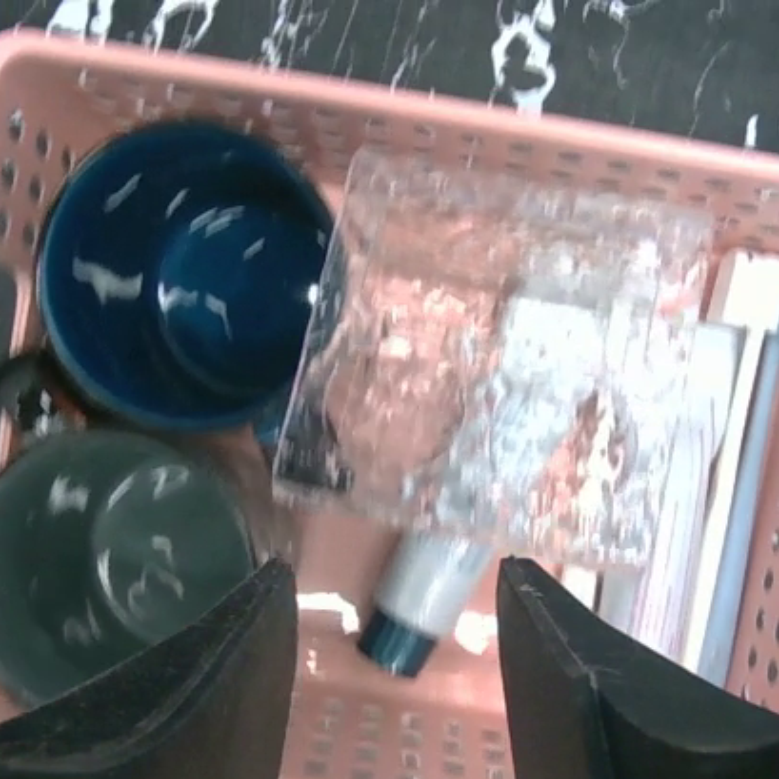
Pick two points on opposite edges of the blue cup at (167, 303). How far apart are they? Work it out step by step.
Real span ≈ 8.8 cm
Endpoints: (137, 424), (214, 123)
Span in pixels = √((214 - 137)² + (424 - 123)²) = 311 px
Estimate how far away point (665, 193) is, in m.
0.259
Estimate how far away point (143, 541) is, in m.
0.313
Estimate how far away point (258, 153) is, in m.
0.238
